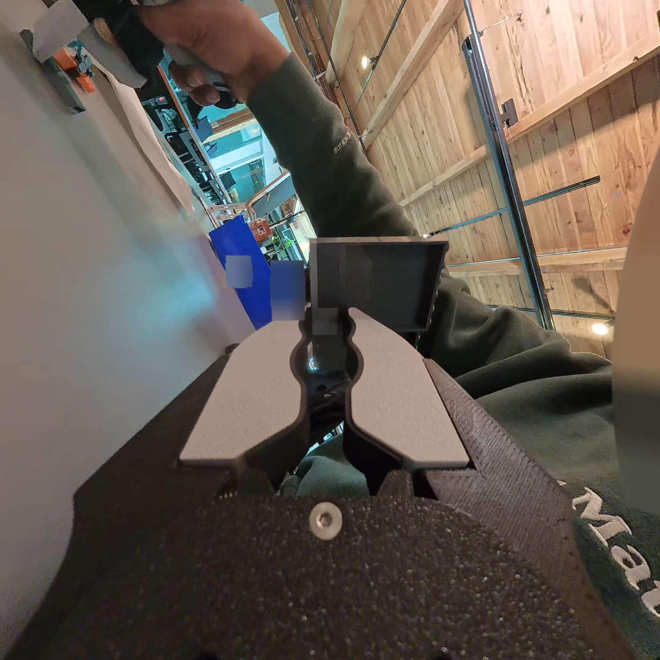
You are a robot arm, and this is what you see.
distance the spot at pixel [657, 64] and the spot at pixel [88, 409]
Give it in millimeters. around 3025 millimeters
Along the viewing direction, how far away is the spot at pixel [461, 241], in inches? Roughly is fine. around 155 inches
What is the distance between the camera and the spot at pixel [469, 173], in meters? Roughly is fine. around 3.28 meters
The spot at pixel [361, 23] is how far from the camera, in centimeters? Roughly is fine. around 380 centimeters
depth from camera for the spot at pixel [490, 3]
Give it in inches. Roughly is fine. around 91 inches
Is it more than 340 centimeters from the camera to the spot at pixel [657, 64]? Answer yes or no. no
